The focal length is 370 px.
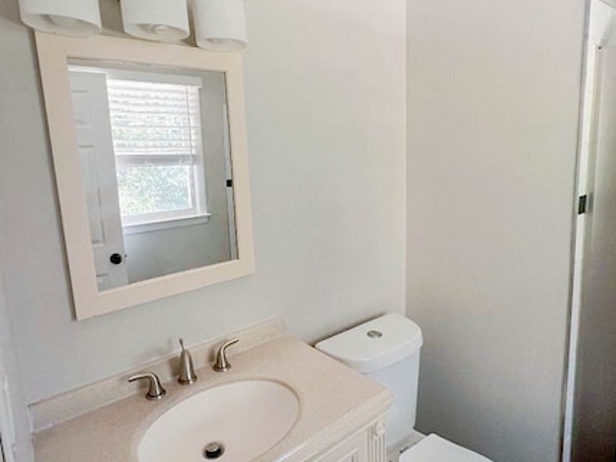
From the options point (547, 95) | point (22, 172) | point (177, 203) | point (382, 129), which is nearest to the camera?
point (22, 172)

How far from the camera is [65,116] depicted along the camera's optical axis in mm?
824

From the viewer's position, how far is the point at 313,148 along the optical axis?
1.33 metres

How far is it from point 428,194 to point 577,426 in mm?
975

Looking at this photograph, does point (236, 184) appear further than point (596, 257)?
No

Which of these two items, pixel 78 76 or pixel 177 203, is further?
pixel 177 203

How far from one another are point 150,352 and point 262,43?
1.00 m

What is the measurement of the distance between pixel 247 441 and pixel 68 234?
0.72 metres

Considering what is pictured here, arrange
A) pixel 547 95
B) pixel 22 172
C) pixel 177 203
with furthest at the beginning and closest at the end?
pixel 547 95, pixel 177 203, pixel 22 172

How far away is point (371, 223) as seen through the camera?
5.23 feet

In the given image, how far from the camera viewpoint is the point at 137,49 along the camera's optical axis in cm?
91

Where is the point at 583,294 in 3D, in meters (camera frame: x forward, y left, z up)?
(1.38, -0.92, -0.21)

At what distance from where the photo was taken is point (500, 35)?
1.35 m

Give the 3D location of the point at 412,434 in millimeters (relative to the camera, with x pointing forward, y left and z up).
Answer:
(1508, -389, -776)

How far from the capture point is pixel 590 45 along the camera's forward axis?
1213mm

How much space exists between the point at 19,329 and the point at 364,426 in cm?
87

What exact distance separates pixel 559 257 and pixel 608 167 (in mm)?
333

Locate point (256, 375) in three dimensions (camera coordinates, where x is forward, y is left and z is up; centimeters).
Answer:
(111, 16, -43)

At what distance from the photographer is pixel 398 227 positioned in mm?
1722

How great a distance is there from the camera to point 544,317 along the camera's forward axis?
1.40 meters

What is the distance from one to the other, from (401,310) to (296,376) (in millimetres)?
836

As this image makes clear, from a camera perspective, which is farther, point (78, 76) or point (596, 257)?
point (596, 257)

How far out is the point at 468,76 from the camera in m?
1.45
